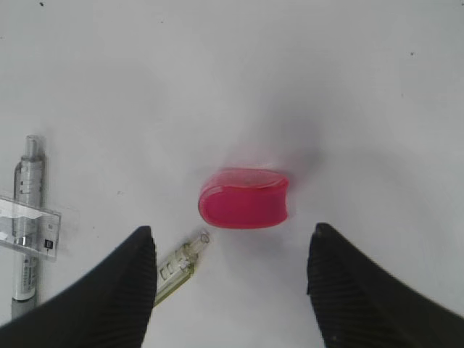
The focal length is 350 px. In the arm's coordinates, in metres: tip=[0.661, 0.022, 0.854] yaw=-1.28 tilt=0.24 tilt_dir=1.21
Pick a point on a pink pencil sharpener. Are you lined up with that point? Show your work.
Pink pencil sharpener: pixel (244, 198)
Where the gripper would land: (242, 201)
Error right in the picture ≈ 0.000 m
Error up in the picture ≈ 0.001 m
Picture right, in the arm's axes = (cos(yaw), sin(yaw)) = (cos(-1.28), sin(-1.28)) = (0.287, -0.958)
Picture up, in the arm's axes = (-sin(yaw), cos(yaw)) = (0.958, 0.287)
Move = error right · picture right + error up · picture up = 0.000 · (0.287, -0.958) + 0.001 · (0.958, 0.287) = (0.001, 0.000) m
Goal = tip + move = (0.661, 0.022) + (0.001, 0.000) = (0.662, 0.022) m
Length of the move = √(0.001² + 0.000²) = 0.001 m
Lined up (within 0.02 m)? 0.001 < 0.02, so yes
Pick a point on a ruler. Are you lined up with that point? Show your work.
Ruler: pixel (29, 225)
Where the gripper would land: (242, 201)
Error right in the picture ≈ -0.120 m
Error up in the picture ≈ -0.030 m
Picture right, in the arm's axes = (cos(yaw), sin(yaw)) = (cos(-1.28), sin(-1.28)) = (0.287, -0.958)
Picture up, in the arm's axes = (-sin(yaw), cos(yaw)) = (0.958, 0.287)
Move = error right · picture right + error up · picture up = -0.120 · (0.287, -0.958) + (-0.030) · (0.958, 0.287) = (-0.063, 0.106) m
Goal = tip + move = (0.661, 0.022) + (-0.063, 0.106) = (0.598, 0.128) m
Length of the move = √((-0.063)² + 0.106²) = 0.123 m
Lined up (within 0.02 m)? 0.123 ≥ 0.02, so no
